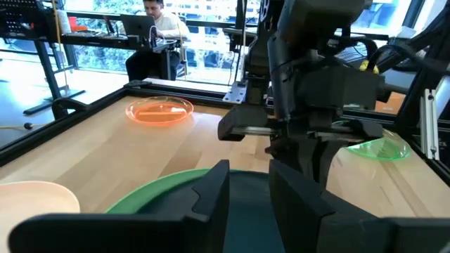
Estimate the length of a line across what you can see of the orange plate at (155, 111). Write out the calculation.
Real size: about 16.0 cm
Opposite edges: (126, 111), (192, 111)
Apparent size = 192 - 126 = 66 px
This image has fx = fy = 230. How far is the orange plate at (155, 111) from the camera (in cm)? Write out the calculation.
Depth = focal length * real size / apparent size = 230 * 16.0 / 66 = 55.8 cm
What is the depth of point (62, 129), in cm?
46.0
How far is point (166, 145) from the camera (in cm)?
44.1
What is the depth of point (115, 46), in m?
1.865
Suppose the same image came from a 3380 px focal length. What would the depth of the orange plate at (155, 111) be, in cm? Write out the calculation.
Depth = focal length * real size / apparent size = 3380 * 16.0 / 66 = 819.4 cm
